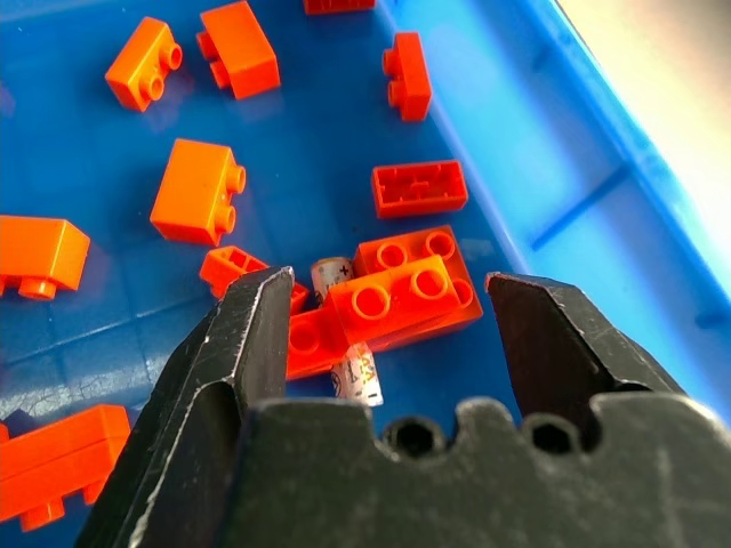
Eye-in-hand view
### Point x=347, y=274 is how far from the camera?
Estimated at 14.5 cm.

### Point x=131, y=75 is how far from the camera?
Estimated at 16.0 cm.

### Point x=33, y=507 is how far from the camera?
Estimated at 11.1 cm.

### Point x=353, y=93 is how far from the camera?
Estimated at 18.3 cm.

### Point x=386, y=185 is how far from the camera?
Estimated at 15.9 cm.

